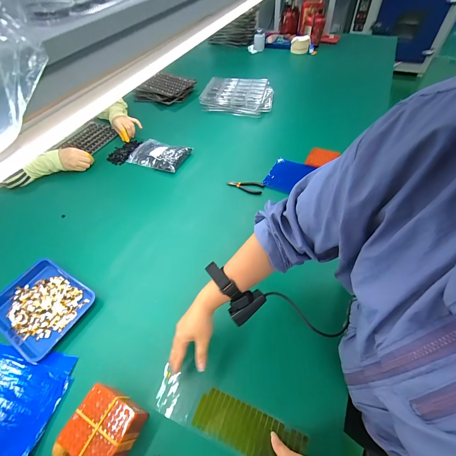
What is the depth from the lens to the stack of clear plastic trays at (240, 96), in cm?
108.2
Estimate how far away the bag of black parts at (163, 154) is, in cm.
86.6
